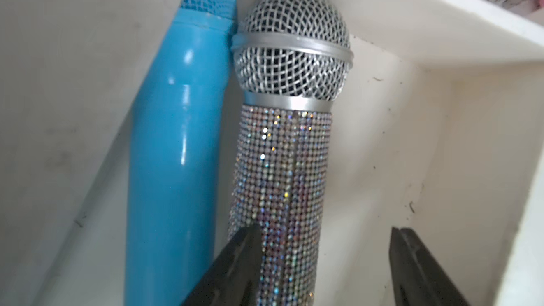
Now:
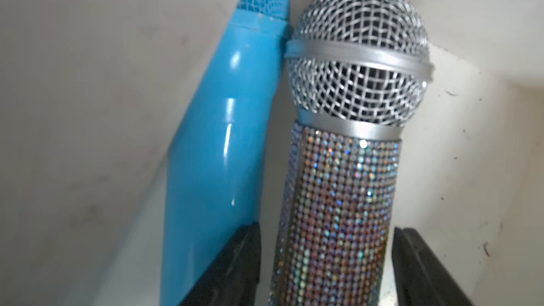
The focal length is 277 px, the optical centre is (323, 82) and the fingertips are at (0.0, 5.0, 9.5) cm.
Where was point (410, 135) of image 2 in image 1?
[345, 114]
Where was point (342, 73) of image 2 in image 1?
[280, 58]
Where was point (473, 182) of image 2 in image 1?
[402, 152]
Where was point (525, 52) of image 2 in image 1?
[427, 40]
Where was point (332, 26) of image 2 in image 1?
[269, 20]
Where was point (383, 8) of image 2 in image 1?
[310, 7]
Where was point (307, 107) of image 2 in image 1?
[252, 88]
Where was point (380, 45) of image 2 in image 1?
[309, 35]
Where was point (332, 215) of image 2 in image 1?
[275, 175]
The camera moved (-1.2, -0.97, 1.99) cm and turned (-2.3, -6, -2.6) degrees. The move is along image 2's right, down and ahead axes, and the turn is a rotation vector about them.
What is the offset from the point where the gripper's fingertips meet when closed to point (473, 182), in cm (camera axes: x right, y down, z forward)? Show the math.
Match in image 1: (402, 152)
Lens distortion: small
Corrected for the turn = (402, 152) rotated by (2.3, 6, 2.6) degrees = (430, 147)
Disparity in x = 430 - 473 = -43 px
Pixels from centre = 430 - 323 = 107 px
Depth = (focal length * move right - pixels from centre * move ahead) / disparity = (277 * (-1.2) - 107 * 1.99) / (-43) = (-332.4 - 212.93) / (-43) = -545.33 / (-43) = 12.7 cm
Right of the camera: about 6.9 cm
Down from the camera: about 4.3 cm
Offset = (right, down, depth) - fingertips = (6.9, 4.3, 12.7) - (0.0, 5.0, 9.5) = (6.9, -0.7, 3.2) cm
Is that point where the fingertips would close? no
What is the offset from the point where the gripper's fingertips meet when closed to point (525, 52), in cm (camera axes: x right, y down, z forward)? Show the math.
Match in image 1: (427, 40)
Lens distortion: small
Corrected for the turn = (427, 40) rotated by (2.3, 6, 2.6) degrees = (465, 32)
Disparity in x = 465 - 525 = -60 px
Pixels from centre = 465 - 323 = 142 px
Depth = (focal length * move right - pixels from centre * move ahead) / disparity = (277 * (-1.2) - 142 * 1.99) / (-60) = (-332.4 - 282.58) / (-60) = -614.98 / (-60) = 10.2 cm
Right of the camera = (x - centre x) * depth / focal length = (525 - 323) * 10.2 / 277 = 7.4 cm
Down from the camera = (y - centre y) * depth / focal length = (52 - 82) * 10.2 / 277 = -1.1 cm
Offset = (right, down, depth) - fingertips = (7.4, -1.1, 10.2) - (0.0, 5.0, 9.5) = (7.4, -6.1, 0.7) cm
Is that point where the fingertips would close? no
